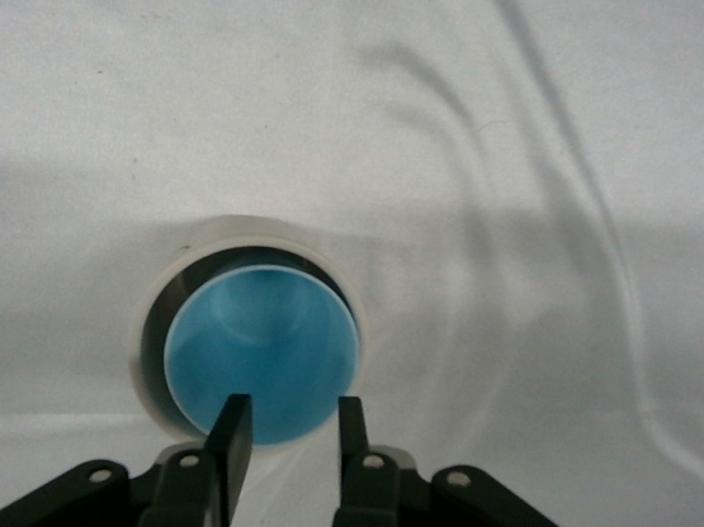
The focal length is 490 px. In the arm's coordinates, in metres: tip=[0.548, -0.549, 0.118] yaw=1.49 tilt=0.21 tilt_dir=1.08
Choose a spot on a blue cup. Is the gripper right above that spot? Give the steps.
Blue cup: pixel (265, 332)
Going straight down, the gripper lands at: (268, 332)
Offset right in the picture ≈ -0.001 m
Offset up in the picture ≈ 0.000 m
Picture right, in the arm's axes = (cos(yaw), sin(yaw)) = (cos(1.49), sin(1.49)) = (0.081, 0.997)
Picture up, in the arm's axes = (-sin(yaw), cos(yaw)) = (-0.997, 0.081)
Move = offset right * picture right + offset up * picture up = -0.001 * (0.081, 0.997) + 0.000 * (-0.997, 0.081) = (0.000, -0.001) m
New position = tip + move = (0.548, -0.549) + (0.000, -0.001) = (0.548, -0.550) m
Length of the move = sqrt(0.000^2 + (-0.001)^2) = 0.001 m
Lined up (within 0.02 m)? 0.001 < 0.02, so yes
